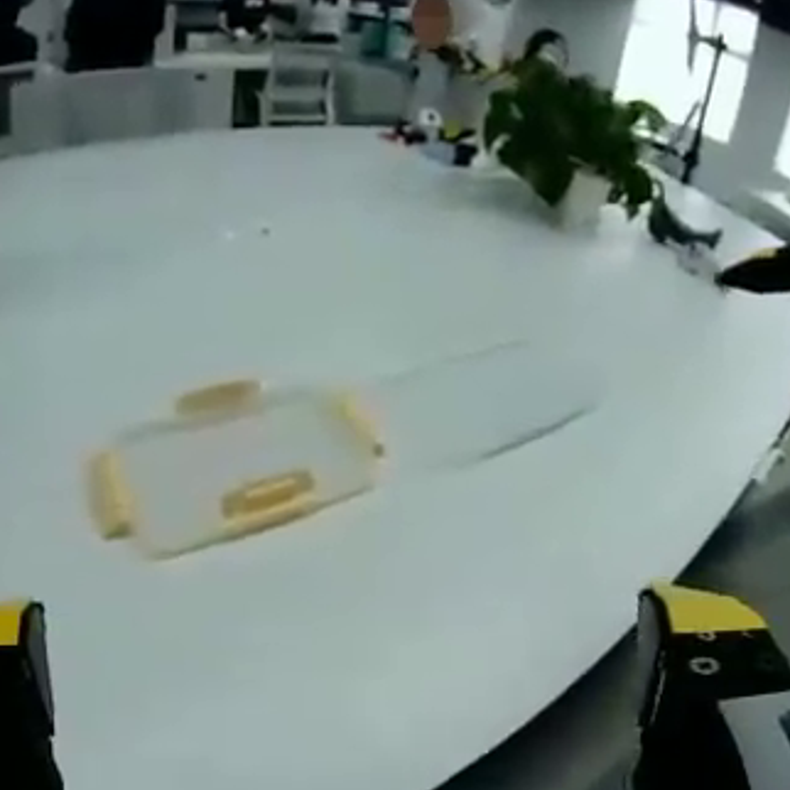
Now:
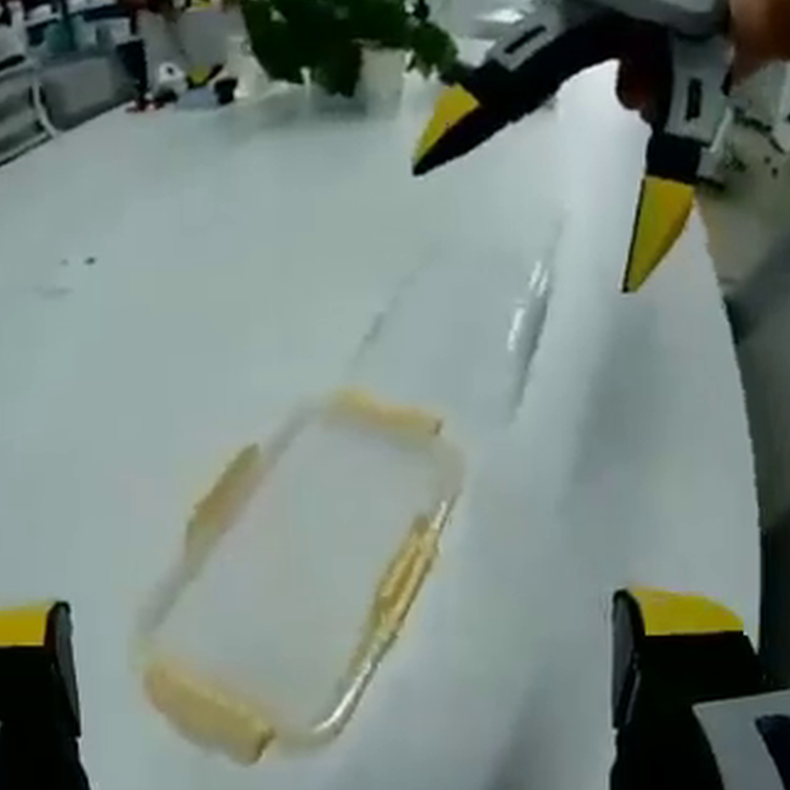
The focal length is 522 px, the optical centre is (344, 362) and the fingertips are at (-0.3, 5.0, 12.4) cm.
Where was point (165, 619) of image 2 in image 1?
[134, 442]
